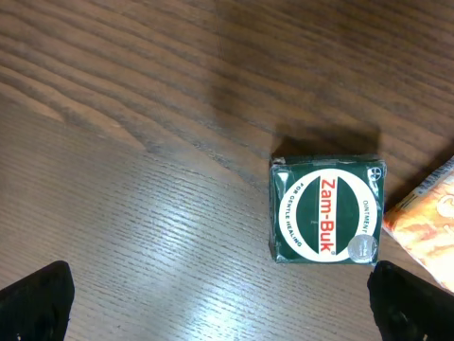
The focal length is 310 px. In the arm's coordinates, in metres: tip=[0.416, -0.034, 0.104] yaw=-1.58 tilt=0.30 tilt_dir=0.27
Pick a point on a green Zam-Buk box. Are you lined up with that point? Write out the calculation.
Green Zam-Buk box: pixel (325, 188)
Spot straight below the gripper: (231, 194)
Gap right in the image ≈ 0.054 m
Gap up in the image ≈ 0.011 m
Image right, in the arm's axes = (cos(yaw), sin(yaw)) = (cos(-1.58), sin(-1.58)) = (-0.009, -1.000)
Image up, in the arm's axes = (-sin(yaw), cos(yaw)) = (1.000, -0.009)
Move = gap right * image right + gap up * image up = 0.054 * (-0.009, -1.000) + 0.011 * (1.000, -0.009) = (0.011, -0.054) m
Goal = tip + move = (0.416, -0.034) + (0.011, -0.054) = (0.427, -0.088) m
Length of the move = sqrt(0.011^2 + (-0.054)^2) = 0.055 m
Lined up (within 0.02 m)? 0.055 >= 0.02, so no
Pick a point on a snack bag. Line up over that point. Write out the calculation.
Snack bag: pixel (452, 223)
Spot straight below the gripper: (231, 194)
Gap right in the image ≈ 0.123 m
Gap up in the image ≈ -0.006 m
Image right, in the arm's axes = (cos(yaw), sin(yaw)) = (cos(-1.58), sin(-1.58)) = (-0.009, -1.000)
Image up, in the arm's axes = (-sin(yaw), cos(yaw)) = (1.000, -0.009)
Move = gap right * image right + gap up * image up = 0.123 * (-0.009, -1.000) + (-0.006) * (1.000, -0.009) = (-0.007, -0.123) m
Goal = tip + move = (0.416, -0.034) + (-0.007, -0.123) = (0.409, -0.157) m
Length of the move = sqrt((-0.007)^2 + (-0.123)^2) = 0.123 m
Lined up already (within 0.02 m)? 0.123 >= 0.02, so no
